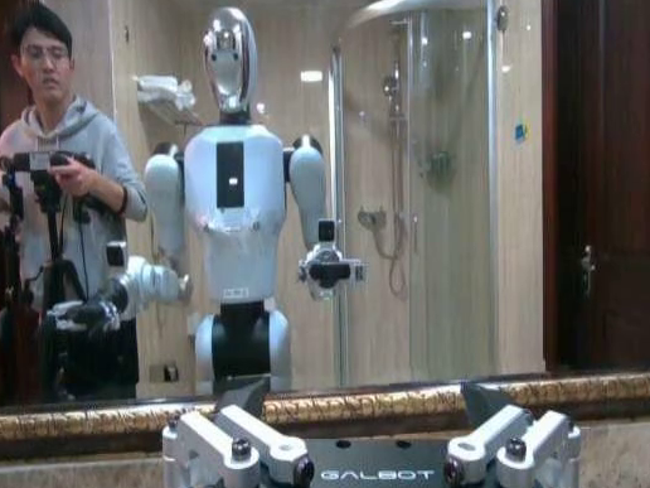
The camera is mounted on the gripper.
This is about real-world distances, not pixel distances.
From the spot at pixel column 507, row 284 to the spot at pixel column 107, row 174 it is 1.8 m.
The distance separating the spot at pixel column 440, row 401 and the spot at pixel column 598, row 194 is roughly 1.3 m.
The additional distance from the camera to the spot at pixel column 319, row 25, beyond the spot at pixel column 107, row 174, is 1.3 m.
